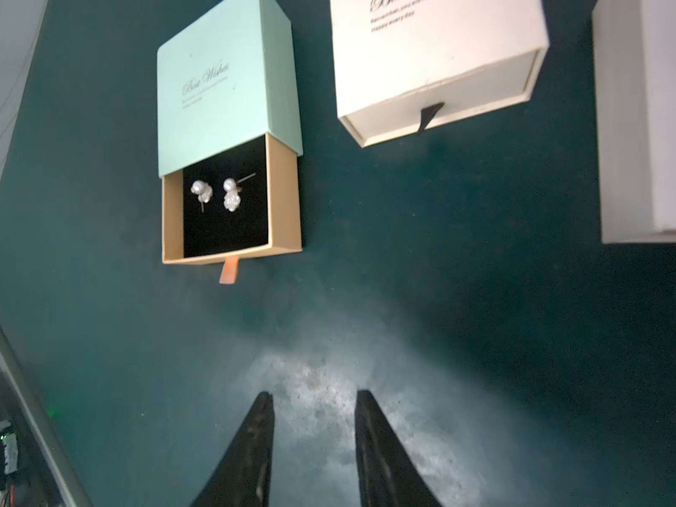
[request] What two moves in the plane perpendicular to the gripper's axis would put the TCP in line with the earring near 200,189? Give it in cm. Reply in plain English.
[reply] To center the earring near 200,189 on the tool axis, the gripper moves 7.1 centimetres left and 3.9 centimetres up.
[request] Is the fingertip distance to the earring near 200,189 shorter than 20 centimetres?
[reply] Yes
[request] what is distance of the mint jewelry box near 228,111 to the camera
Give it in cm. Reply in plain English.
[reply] Depth: 16.8 centimetres.
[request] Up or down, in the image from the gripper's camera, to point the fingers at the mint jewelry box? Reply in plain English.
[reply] That's a move up.
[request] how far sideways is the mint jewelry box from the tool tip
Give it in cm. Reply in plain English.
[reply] 4.9 centimetres left to line up with the mint jewelry box.
